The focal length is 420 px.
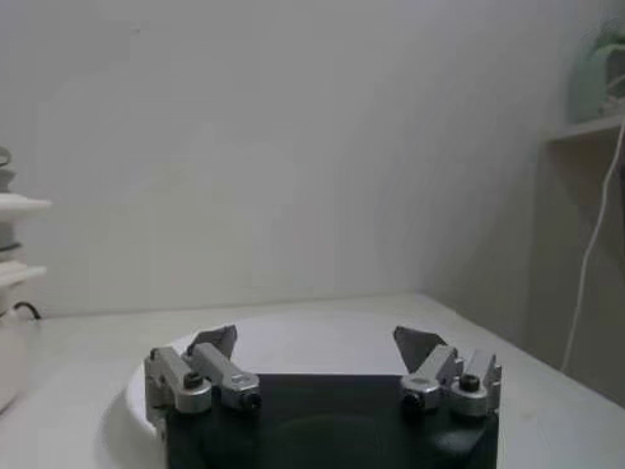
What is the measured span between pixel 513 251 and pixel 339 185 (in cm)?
37.5

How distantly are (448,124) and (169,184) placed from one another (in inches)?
20.09

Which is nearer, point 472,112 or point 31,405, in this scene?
point 31,405

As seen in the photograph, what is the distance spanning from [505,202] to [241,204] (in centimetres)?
50.4

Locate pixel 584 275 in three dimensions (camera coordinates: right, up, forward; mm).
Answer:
(546, -83, 851)

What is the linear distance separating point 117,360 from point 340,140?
0.493 metres

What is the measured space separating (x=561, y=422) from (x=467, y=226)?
50.5cm

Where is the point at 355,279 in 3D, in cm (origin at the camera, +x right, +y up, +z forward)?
(7.9, -8.3, 77.6)

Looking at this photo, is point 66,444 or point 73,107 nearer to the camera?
point 66,444

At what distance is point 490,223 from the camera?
31.97 inches

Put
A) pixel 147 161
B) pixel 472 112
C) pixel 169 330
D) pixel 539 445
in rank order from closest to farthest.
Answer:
pixel 539 445 < pixel 169 330 < pixel 147 161 < pixel 472 112

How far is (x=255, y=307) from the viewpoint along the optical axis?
0.723m

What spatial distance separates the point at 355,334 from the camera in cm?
55.1

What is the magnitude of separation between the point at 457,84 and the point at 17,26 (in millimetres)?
743

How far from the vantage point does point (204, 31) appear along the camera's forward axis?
2.231ft

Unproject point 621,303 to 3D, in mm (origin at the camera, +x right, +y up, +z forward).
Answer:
(631, -141, 867)

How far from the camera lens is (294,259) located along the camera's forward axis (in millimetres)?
751

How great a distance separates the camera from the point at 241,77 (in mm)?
699

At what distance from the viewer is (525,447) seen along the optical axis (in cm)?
30.2

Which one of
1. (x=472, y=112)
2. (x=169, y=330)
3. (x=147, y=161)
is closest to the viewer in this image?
(x=169, y=330)

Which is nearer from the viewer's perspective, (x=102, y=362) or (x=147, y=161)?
(x=102, y=362)

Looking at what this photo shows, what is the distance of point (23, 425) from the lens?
35.3 cm

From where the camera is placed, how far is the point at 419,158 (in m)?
0.771
